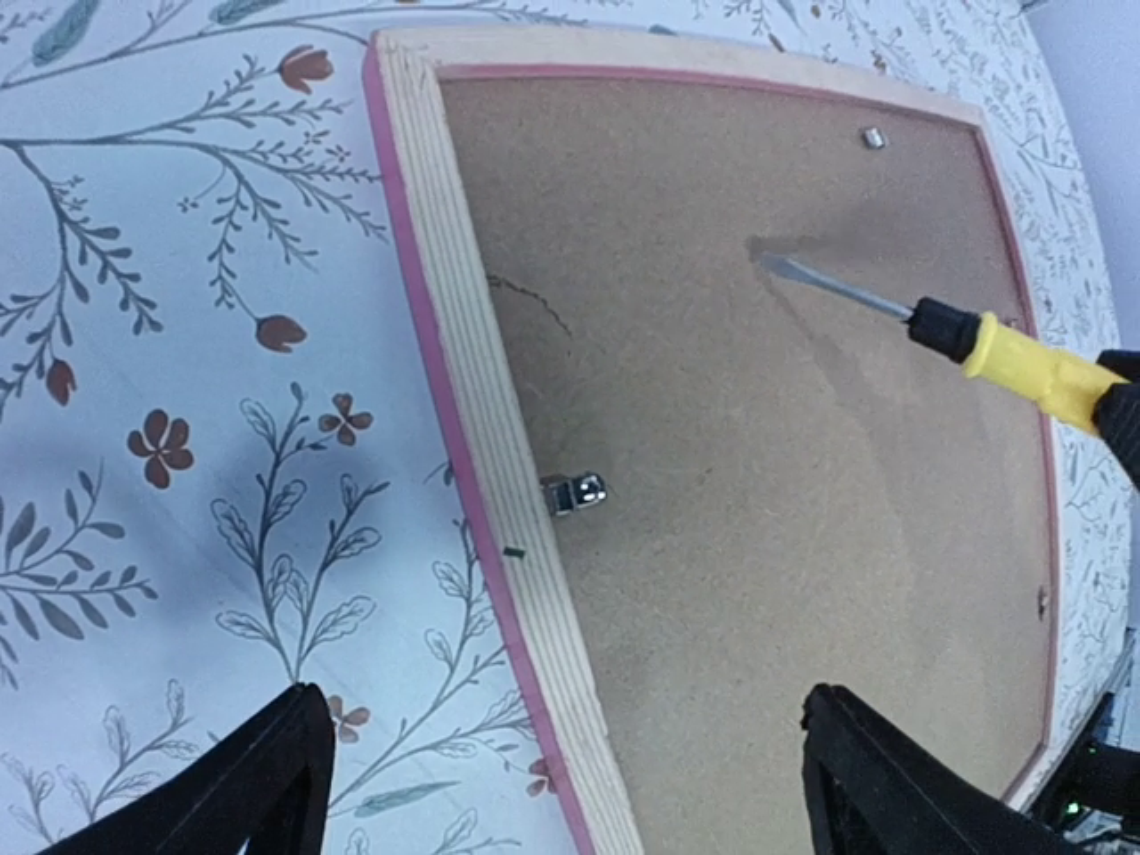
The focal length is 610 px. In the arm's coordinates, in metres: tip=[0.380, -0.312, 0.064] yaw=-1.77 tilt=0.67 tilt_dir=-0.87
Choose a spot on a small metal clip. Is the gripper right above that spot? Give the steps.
Small metal clip: pixel (583, 490)
Where the gripper would land: (462, 635)
Error right in the picture ≈ 0.028 m
Error up in the picture ≈ 0.038 m
Picture right, in the arm's axes = (cos(yaw), sin(yaw)) = (cos(-1.77), sin(-1.77)) = (-0.198, -0.980)
Picture up, in the arm's axes = (-sin(yaw), cos(yaw)) = (0.980, -0.198)
Move = error right × picture right + error up × picture up = 0.028 × (-0.198, -0.980) + 0.038 × (0.980, -0.198) = (0.032, -0.035) m
Goal = tip + move = (0.380, -0.312) + (0.032, -0.035) = (0.412, -0.347) m
Distance to move = √(0.032² + (-0.035)²) = 0.047 m
Lined up (within 0.02 m)? 0.047 ≥ 0.02, so no
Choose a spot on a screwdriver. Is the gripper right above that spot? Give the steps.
Screwdriver: pixel (1066, 383)
Where the gripper would land: (462, 635)
Error right in the picture ≈ 0.131 m
Error up in the picture ≈ 0.062 m
Picture right, in the arm's axes = (cos(yaw), sin(yaw)) = (cos(-1.77), sin(-1.77)) = (-0.198, -0.980)
Picture up, in the arm's axes = (-sin(yaw), cos(yaw)) = (0.980, -0.198)
Move = error right × picture right + error up × picture up = 0.131 × (-0.198, -0.980) + 0.062 × (0.980, -0.198) = (0.035, -0.141) m
Goal = tip + move = (0.380, -0.312) + (0.035, -0.141) = (0.415, -0.453) m
Distance to move = √(0.035² + (-0.141)²) = 0.145 m
Lined up (within 0.02 m)? 0.145 ≥ 0.02, so no
